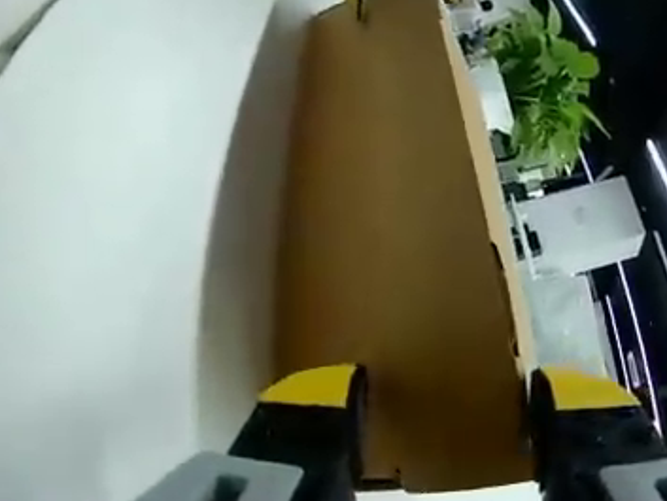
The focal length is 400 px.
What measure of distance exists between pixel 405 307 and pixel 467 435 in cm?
4.9

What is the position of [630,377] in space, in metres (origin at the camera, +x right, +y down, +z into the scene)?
(4.287, 2.156, 4.599)

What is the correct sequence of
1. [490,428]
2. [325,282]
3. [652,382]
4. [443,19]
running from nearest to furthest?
[490,428] < [325,282] < [443,19] < [652,382]

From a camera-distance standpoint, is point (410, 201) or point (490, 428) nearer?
point (490, 428)

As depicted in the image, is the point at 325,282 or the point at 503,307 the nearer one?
the point at 503,307

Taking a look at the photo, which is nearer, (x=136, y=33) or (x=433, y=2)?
(x=136, y=33)

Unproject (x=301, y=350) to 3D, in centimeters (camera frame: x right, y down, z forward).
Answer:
(-1.4, 4.0, 15.7)

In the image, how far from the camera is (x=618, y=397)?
75 mm

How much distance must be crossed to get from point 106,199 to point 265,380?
0.092 m

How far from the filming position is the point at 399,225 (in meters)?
0.149

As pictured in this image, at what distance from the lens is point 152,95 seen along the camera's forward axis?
131 millimetres

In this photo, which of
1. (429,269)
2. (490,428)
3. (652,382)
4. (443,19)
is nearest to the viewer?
(490,428)

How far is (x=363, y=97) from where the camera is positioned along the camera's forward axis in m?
0.190

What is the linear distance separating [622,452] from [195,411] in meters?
0.122

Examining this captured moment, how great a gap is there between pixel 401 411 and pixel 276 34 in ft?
0.706

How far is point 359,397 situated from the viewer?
0.334ft

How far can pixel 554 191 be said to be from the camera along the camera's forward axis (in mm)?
4925

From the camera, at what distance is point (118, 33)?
11.5 centimetres

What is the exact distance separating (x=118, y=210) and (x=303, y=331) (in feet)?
0.280

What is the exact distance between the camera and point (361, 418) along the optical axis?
0.339 ft

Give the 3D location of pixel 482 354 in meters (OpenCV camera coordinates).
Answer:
(0.045, 0.034, 0.115)

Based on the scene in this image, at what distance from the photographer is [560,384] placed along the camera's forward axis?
0.294 ft

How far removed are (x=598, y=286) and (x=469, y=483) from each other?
6.257 metres
